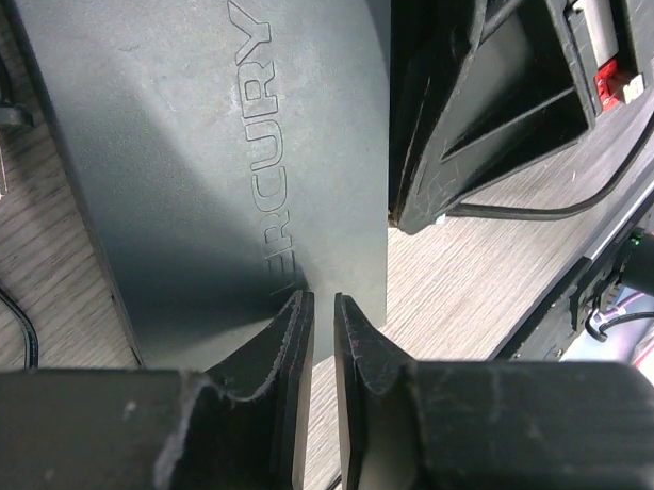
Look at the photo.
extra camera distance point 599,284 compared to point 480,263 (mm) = 151
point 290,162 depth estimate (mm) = 130
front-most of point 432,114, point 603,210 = point 432,114
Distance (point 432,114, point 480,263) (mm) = 164
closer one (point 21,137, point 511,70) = point 21,137
